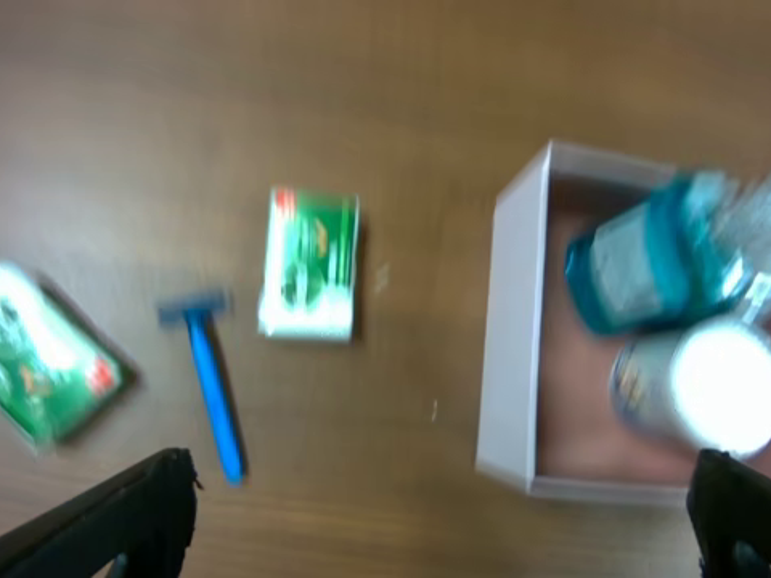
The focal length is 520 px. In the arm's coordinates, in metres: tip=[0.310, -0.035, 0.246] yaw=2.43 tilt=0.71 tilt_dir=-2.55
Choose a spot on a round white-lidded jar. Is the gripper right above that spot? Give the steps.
Round white-lidded jar: pixel (699, 378)
Where the gripper would land: (354, 426)
Gap right in the image: about 0.201 m
Gap up in the image: about 0.032 m
Image right, in the arm's axes = (cos(yaw), sin(yaw)) = (cos(2.43), sin(2.43)) = (-0.757, 0.653)
Image up, in the arm's axes = (-sin(yaw), cos(yaw)) = (-0.653, -0.757)
Move = gap right * image right + gap up * image up = 0.201 * (-0.757, 0.653) + 0.032 * (-0.653, -0.757) = (-0.173, 0.107) m
New position = tip + move = (0.310, -0.035) + (-0.173, 0.107) = (0.137, 0.072) m
Distance to move = sqrt((-0.173)^2 + 0.107^2) = 0.203 m
Lined up (within 0.02 m)? 0.203 >= 0.02, so no
